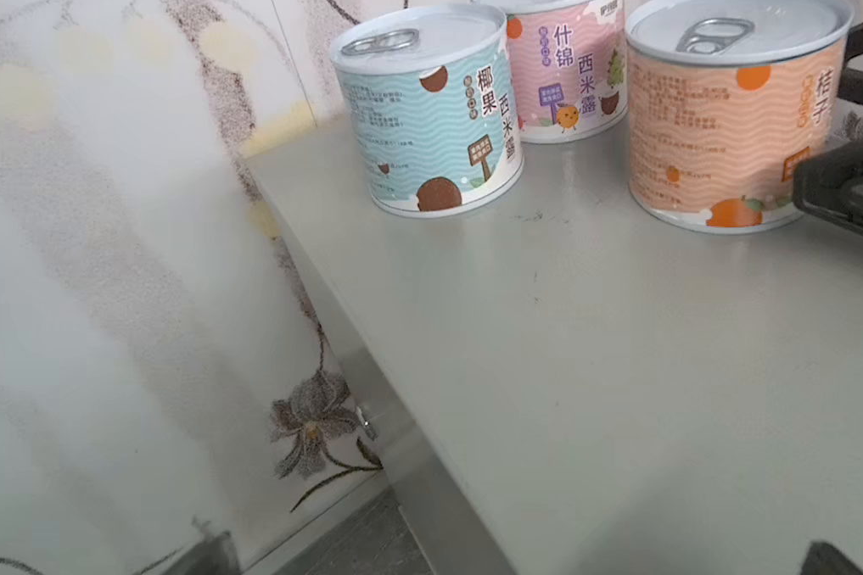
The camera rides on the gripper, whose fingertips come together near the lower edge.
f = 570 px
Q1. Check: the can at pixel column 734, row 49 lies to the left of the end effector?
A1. no

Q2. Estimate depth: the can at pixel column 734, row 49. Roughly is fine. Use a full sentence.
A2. In camera coordinates, the can at pixel column 734, row 49 has a depth of 7 inches.

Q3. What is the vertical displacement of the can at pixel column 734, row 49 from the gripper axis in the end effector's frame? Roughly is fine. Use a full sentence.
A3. Relative to where the jaws point in the wrist view, the can at pixel column 734, row 49 is 2 inches up.

